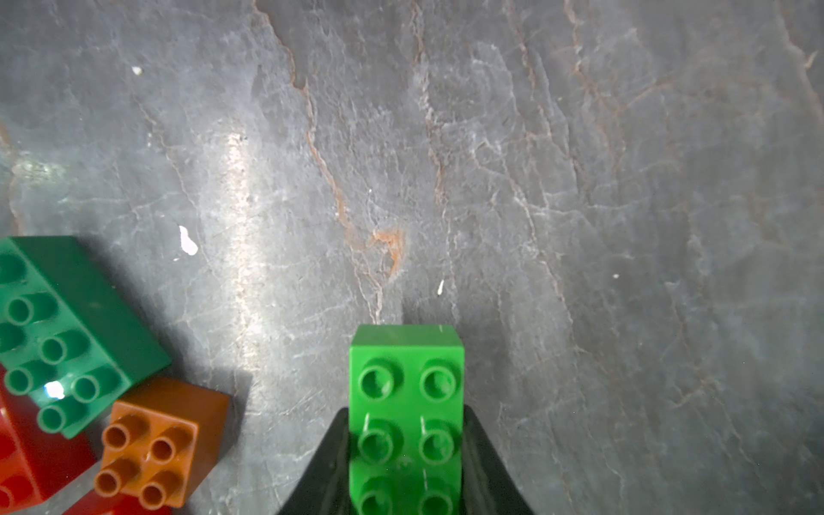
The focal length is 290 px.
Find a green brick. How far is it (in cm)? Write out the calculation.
Location: (404, 360)
Opposite edges: (349, 420), (462, 420)
Size in the image = 462 - 349 = 113 px
Physical size ≈ 3.1 cm
Distance from the camera = focal length * physical size / size in the image = 290 * 3.1 / 113 = 8.0 cm
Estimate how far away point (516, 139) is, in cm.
11.5
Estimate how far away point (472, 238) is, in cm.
11.7
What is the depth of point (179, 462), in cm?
10.5
